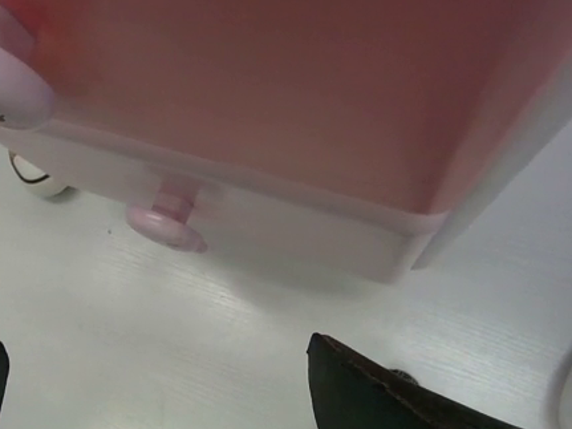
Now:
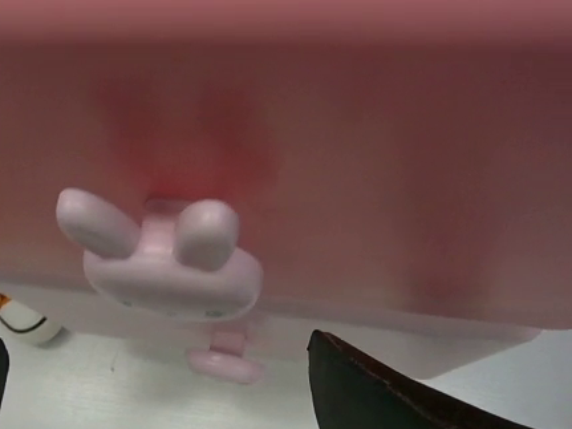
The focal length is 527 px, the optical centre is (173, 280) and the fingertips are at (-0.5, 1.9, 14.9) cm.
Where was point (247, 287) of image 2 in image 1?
[20, 97]
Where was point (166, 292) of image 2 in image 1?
out of view
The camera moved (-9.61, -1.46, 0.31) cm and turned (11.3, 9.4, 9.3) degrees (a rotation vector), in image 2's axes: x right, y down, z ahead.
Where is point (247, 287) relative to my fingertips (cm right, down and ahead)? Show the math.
Match in image 1: (20, 97)
Lens distortion: small
With the camera's turn undone = (20, 97) rotated by (-11.3, -9.4, -9.3) degrees = (-91, 233)
Disparity in x = -91 - 247 = -338 px
Pixels from centre = -91 - 173 = -264 px
Depth = (focal length * move right - pixels from centre * move ahead) / disparity = (527 * (-9.61) - (-264) * 0.31) / (-338) = (-5064.47 - (-81.84)) / (-338) = -4982.63 / (-338) = 14.7 cm
Right of the camera = (x - centre x) * depth / focal length = (247 - 173) * 14.7 / 527 = 2.1 cm
Down from the camera = (y - centre y) * depth / focal length = (287 - 280) * 14.7 / 527 = 0.2 cm
From the fingertips = (right, down, depth) - fingertips = (2.1, 0.2, 14.7) - (-0.5, 1.9, 14.9) = (2.6, -1.7, -0.2) cm
Would closing now pinch that exact spot? maybe
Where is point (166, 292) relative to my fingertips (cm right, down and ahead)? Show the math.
Match in image 1: out of view, so can't triangulate
Depth ≈ 14.6 cm
Right of the camera = (x - centre x) * depth / focal length = (166 - 173) * 14.6 / 527 = -0.2 cm
Down from the camera = (y - centre y) * depth / focal length = (292 - 280) * 14.6 / 527 = 0.3 cm
From the fingertips = (right, down, depth) - fingertips = (-0.2, 0.3, 14.6) - (-0.5, 1.9, 14.9) = (0.3, -1.6, -0.3) cm
Would closing now pinch that exact spot? maybe
